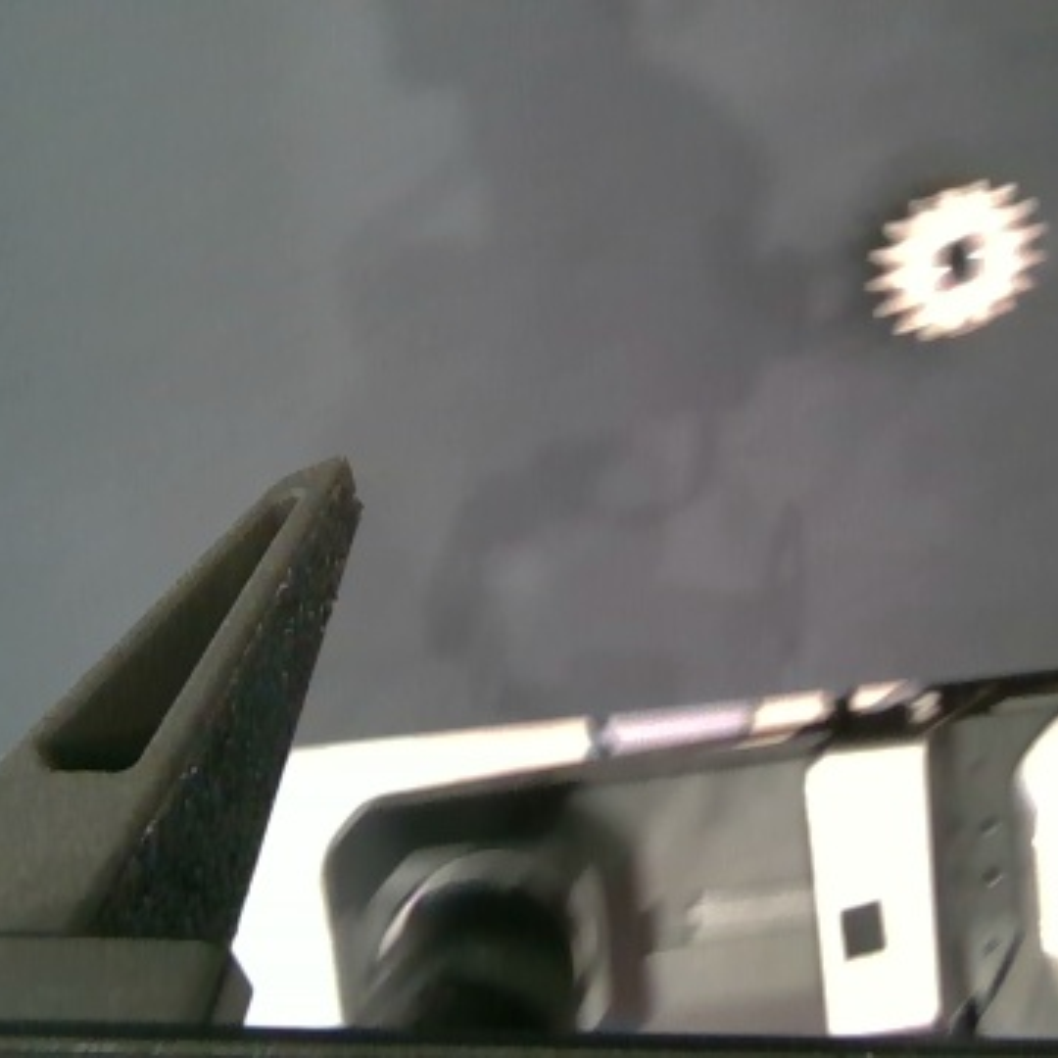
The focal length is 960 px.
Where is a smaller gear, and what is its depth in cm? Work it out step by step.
Position in the image: (959, 254)
Opposite edges: (934, 198), (981, 325)
Size in pixels = √((981 - 934)² + (325 - 198)²) = 135 px
True size ≈ 4.0 cm
Depth = focal length · true size / size in pixels = 960 · 4.0 / 135 = 28.4 cm
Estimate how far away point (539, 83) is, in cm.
25.3
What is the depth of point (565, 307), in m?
0.284
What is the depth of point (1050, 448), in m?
0.326
